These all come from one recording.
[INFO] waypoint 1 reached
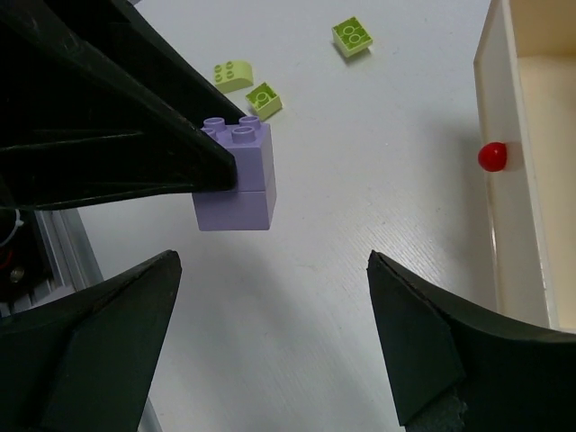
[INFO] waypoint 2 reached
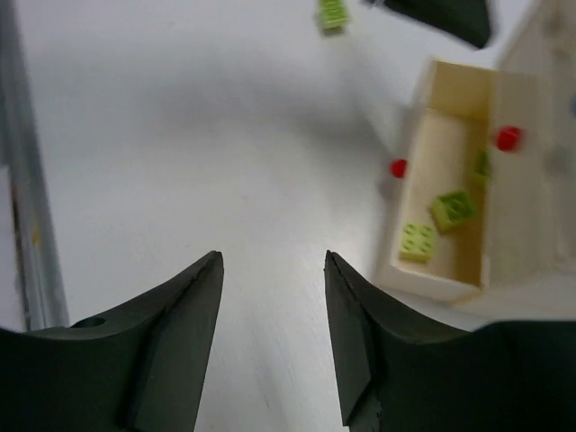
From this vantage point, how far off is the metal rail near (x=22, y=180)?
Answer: 419 millimeters
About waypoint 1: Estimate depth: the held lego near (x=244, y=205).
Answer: 149 millimeters
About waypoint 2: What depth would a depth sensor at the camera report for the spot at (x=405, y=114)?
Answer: 421 millimeters
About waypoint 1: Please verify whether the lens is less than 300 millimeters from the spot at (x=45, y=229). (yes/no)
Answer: No
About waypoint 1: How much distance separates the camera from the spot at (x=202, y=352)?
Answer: 351 millimeters
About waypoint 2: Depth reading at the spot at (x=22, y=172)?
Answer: 423 millimeters
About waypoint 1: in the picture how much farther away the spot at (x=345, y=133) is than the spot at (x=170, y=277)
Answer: 258 millimeters
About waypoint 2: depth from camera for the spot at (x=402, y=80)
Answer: 442 millimeters
